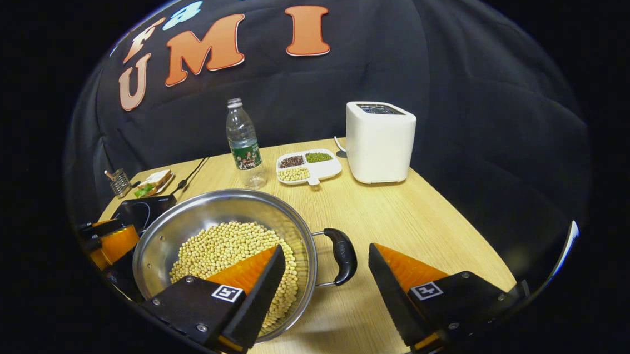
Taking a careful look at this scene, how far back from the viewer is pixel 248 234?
24.5 cm

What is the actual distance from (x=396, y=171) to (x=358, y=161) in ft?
0.259

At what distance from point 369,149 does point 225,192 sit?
262 mm

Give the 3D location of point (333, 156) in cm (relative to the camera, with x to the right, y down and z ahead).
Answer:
(4.7, -6.0, 45.6)

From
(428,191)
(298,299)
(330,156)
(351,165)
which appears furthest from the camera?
(330,156)

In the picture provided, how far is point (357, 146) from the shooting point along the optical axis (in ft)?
1.066

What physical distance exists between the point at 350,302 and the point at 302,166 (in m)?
0.335

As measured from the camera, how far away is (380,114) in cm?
28.2

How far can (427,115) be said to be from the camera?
627mm

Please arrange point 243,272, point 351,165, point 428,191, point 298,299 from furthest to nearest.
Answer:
point 351,165 > point 428,191 > point 298,299 > point 243,272

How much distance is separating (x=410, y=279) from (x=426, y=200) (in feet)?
0.848

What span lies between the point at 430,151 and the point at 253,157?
28.66 inches

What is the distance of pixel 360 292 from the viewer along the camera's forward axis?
162 millimetres

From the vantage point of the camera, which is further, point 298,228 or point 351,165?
point 351,165

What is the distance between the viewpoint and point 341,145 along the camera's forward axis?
56.0 cm

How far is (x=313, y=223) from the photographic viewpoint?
0.279 m

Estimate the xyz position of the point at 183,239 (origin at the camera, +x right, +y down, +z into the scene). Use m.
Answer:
(-0.222, 0.120, 0.221)

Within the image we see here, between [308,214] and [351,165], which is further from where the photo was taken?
[351,165]

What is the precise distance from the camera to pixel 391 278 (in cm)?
9.0

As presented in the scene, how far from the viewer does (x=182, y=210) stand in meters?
0.234

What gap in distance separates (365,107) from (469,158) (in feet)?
1.720

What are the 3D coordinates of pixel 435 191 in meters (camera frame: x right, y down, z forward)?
(0.246, 0.036, 0.305)

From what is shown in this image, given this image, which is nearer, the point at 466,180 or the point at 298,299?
the point at 298,299
